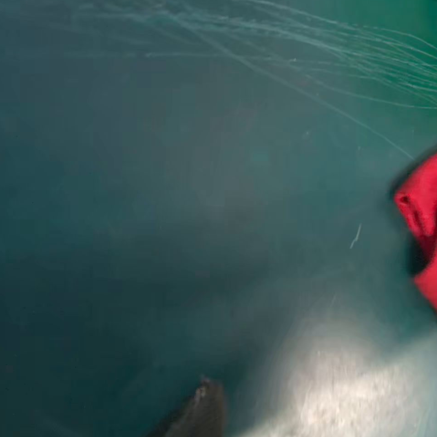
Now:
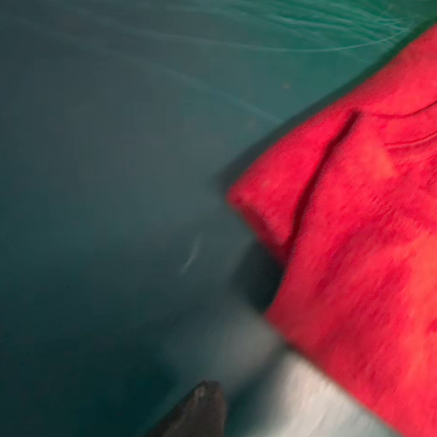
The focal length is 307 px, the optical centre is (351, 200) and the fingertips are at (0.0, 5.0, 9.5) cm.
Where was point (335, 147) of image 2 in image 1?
out of view
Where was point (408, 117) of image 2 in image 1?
out of view
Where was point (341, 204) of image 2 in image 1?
out of view
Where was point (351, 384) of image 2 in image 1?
out of view
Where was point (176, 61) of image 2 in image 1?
[353, 109]
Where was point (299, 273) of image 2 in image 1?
out of view
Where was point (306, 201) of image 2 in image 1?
out of view
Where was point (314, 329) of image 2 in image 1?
out of view
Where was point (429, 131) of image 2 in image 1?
out of view
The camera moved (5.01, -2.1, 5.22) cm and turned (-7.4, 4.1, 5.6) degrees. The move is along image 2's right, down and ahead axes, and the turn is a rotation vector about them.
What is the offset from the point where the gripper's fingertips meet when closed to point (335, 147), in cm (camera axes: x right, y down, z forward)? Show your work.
Match in image 1: out of view, so can't triangulate
Depth ≈ 14.0 cm
Right of the camera = (x - centre x) * depth / focal length = (335 - 351) * 14.0 / 307 = -0.7 cm
Down from the camera = (y - centre y) * depth / focal length = (147 - 200) * 14.0 / 307 = -2.4 cm
From the fingertips = (right, down, depth) - fingertips = (-0.7, -2.4, 14.0) - (0.0, 5.0, 9.5) = (-0.7, -7.4, 4.5) cm
Between the fingers? no
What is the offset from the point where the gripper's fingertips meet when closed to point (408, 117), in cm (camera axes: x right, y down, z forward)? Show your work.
Match in image 1: out of view, so can't triangulate
Depth ≈ 16.5 cm
Right of the camera ≈ 3.1 cm
Down from the camera ≈ -4.2 cm
From the fingertips = (right, down, depth) - fingertips = (3.1, -4.2, 16.5) - (0.0, 5.0, 9.5) = (3.1, -9.2, 7.0) cm
Between the fingers? no
